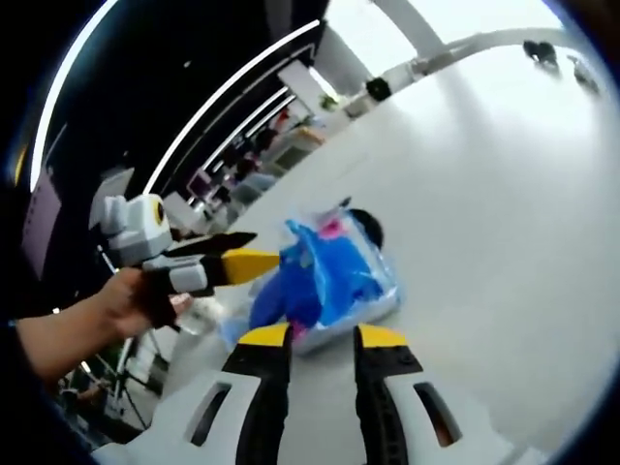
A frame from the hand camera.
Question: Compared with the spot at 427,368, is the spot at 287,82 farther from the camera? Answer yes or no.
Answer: Yes

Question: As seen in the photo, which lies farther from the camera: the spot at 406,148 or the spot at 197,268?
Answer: spot at 406,148

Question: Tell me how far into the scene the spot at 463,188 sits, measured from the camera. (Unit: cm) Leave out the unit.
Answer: 17.2

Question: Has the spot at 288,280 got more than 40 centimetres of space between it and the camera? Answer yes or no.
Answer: No

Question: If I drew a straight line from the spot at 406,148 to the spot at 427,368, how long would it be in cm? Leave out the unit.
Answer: 34.1

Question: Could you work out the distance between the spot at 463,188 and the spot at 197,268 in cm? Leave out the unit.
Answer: 26.1

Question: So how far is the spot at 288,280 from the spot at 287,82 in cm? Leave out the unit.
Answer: 576.9

